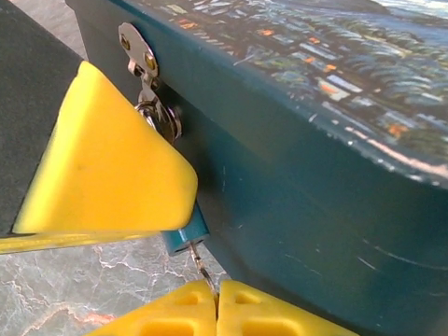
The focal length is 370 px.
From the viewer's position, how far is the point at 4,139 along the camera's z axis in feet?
0.212

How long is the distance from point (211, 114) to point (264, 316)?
0.044 metres

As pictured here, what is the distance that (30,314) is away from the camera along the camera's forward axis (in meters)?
0.219

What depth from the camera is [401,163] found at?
0.048m

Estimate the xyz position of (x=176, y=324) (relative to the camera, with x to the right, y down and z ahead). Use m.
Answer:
(-0.010, 0.031, 0.072)

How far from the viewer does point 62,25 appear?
0.425 metres

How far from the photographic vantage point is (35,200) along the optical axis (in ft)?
0.210

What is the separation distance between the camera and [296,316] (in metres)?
0.073

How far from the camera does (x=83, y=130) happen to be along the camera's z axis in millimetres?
69

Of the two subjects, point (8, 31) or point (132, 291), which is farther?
point (132, 291)

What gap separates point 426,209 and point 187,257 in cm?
15.8

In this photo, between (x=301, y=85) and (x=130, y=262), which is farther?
(x=130, y=262)

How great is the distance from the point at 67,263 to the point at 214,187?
164 mm

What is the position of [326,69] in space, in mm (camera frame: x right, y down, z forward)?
(19, -18, 67)

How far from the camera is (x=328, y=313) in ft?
0.267

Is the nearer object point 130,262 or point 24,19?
point 24,19

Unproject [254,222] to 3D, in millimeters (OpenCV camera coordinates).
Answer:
(8, 14, 94)

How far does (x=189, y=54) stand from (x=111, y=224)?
0.130 ft

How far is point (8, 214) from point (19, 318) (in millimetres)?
199

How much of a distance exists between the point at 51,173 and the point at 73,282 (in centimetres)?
17.7

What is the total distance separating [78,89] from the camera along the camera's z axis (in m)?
0.070
